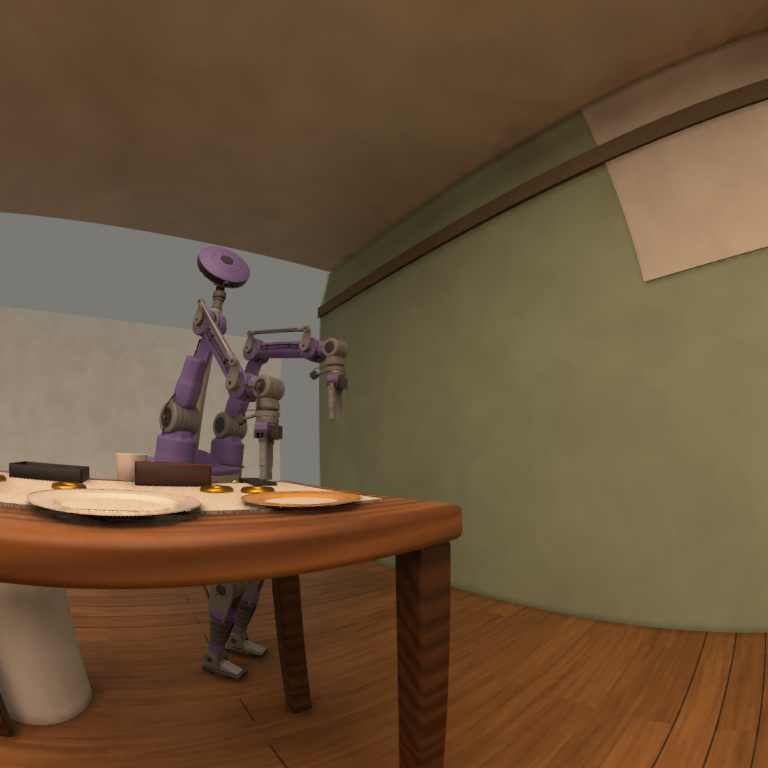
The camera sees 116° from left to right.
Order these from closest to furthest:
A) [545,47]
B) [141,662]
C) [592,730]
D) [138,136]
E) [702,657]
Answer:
[592,730]
[702,657]
[141,662]
[545,47]
[138,136]

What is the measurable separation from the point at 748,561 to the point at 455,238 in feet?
7.998

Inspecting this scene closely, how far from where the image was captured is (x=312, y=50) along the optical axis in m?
1.294

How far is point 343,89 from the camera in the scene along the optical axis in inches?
61.71

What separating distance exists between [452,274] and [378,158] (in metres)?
0.913

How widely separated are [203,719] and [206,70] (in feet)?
8.904

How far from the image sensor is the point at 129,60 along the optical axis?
3.533ft

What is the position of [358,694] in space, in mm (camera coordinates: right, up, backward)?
(-89, -1086, -1009)

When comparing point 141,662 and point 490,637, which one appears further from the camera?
point 490,637

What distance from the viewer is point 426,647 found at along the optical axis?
1.635 feet

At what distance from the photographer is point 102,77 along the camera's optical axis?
1.108 m

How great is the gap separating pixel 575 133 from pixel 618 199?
1.782 feet

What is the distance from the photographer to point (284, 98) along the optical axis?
1589mm

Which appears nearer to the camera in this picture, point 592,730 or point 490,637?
point 592,730

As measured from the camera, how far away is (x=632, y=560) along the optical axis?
4.236ft

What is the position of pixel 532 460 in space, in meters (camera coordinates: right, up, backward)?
(0.757, -0.390, -1.800)

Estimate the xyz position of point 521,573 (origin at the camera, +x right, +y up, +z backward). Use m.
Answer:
(0.730, -1.007, -1.746)

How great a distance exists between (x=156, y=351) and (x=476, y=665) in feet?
17.945

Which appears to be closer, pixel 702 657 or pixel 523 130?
pixel 702 657

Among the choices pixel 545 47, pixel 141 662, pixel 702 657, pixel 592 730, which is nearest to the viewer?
pixel 592 730

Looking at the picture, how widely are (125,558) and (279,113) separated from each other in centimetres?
223.1

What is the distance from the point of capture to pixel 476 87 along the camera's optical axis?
153.8cm

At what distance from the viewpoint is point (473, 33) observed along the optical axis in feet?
3.910
